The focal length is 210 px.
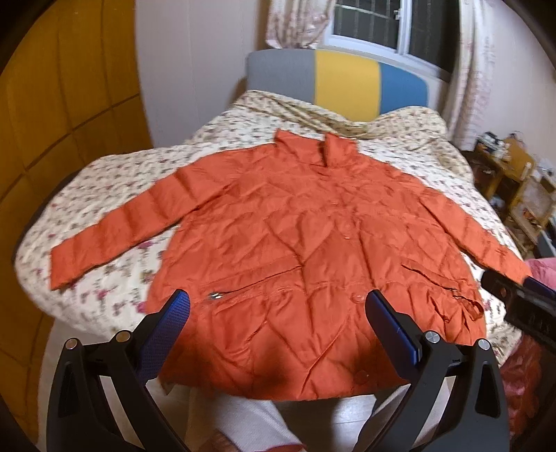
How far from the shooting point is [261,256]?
287mm

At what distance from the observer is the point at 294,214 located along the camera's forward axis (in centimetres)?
33.0

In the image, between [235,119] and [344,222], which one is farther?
[235,119]

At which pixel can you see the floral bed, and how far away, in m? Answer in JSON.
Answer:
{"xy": [115, 278], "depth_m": 0.274}

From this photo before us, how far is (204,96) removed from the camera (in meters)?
1.283

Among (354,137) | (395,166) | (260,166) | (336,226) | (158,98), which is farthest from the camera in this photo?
(158,98)

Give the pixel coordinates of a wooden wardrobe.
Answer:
(62,138)

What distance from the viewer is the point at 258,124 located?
2.833 ft

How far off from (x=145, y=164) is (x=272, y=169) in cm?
40.4

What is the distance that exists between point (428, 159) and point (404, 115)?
1.310 ft

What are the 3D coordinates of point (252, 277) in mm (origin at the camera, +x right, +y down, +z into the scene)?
(-32, 57, 268)

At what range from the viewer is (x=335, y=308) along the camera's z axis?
23.1 centimetres

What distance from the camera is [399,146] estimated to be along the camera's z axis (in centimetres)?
101.4

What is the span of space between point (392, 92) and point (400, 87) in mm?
82

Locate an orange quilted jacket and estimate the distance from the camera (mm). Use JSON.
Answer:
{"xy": [295, 229], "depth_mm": 311}

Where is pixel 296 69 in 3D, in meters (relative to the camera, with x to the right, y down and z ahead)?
(0.100, -0.882, 0.910)

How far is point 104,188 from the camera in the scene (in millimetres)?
469

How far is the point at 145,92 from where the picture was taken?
3.949ft

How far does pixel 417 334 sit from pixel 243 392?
200 millimetres

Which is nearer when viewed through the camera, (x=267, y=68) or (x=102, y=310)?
(x=102, y=310)
